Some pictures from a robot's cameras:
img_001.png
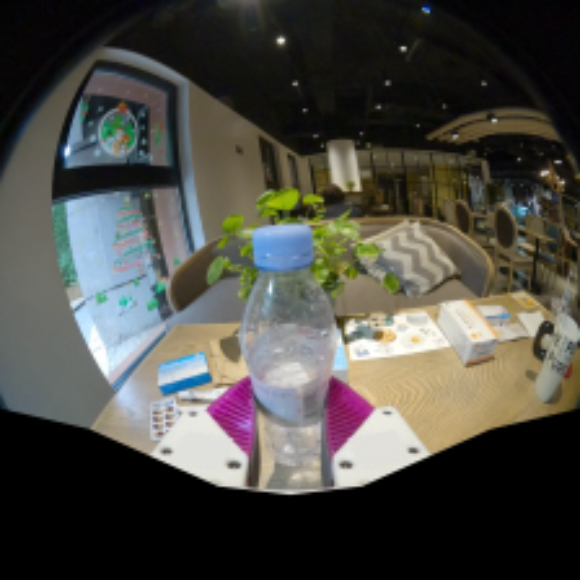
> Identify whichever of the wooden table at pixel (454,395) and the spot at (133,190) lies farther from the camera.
The spot at (133,190).
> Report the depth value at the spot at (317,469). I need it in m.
0.199 meters.
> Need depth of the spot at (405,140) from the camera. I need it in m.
4.407 meters.
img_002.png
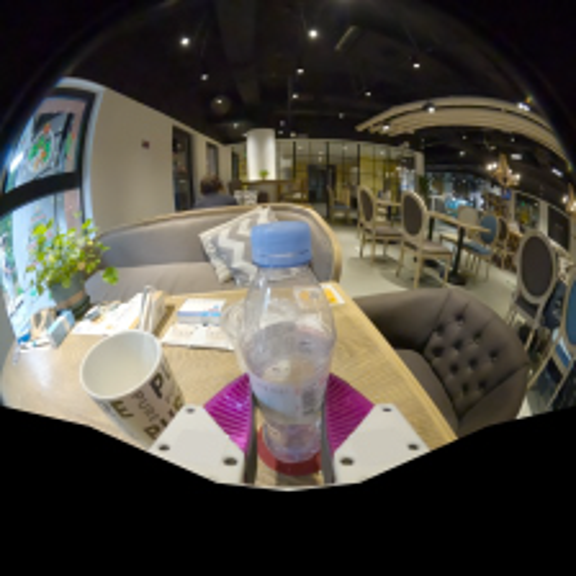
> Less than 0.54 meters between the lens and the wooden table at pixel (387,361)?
Yep.
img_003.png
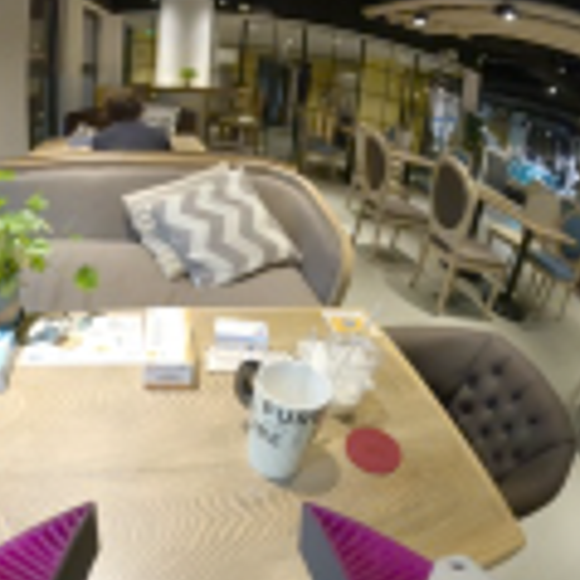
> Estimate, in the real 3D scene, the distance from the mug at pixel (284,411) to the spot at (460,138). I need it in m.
6.825 meters.
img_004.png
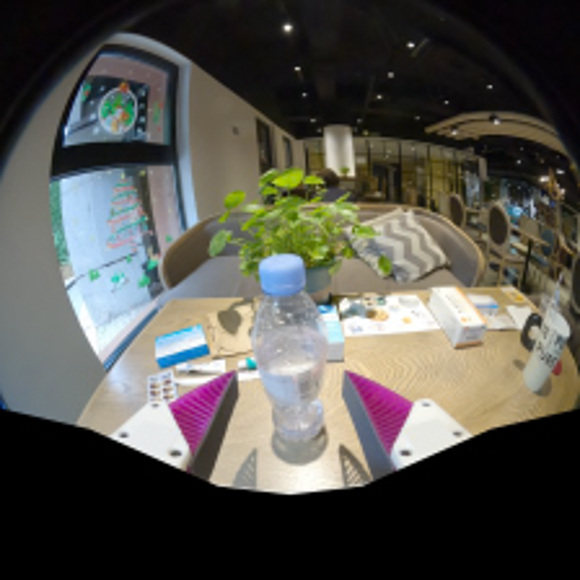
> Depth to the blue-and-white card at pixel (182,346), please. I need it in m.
0.364 meters.
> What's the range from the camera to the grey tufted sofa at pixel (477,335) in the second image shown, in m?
0.455 meters.
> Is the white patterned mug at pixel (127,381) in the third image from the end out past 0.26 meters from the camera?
Nope.
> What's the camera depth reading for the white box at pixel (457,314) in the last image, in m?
0.340 meters.
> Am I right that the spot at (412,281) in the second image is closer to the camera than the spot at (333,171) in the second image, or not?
Yep.
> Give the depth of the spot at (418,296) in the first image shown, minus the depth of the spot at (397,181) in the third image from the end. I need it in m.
-4.822 meters.
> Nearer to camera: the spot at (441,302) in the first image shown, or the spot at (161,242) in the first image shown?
The spot at (441,302) in the first image shown.
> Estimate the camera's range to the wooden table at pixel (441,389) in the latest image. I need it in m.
0.259 meters.
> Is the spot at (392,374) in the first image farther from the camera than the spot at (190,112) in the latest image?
Nope.
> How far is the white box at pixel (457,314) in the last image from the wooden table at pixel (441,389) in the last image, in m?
0.157 meters.
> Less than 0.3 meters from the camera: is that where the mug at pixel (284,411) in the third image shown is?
Nope.
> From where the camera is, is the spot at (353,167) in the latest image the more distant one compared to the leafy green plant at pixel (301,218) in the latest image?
Yep.
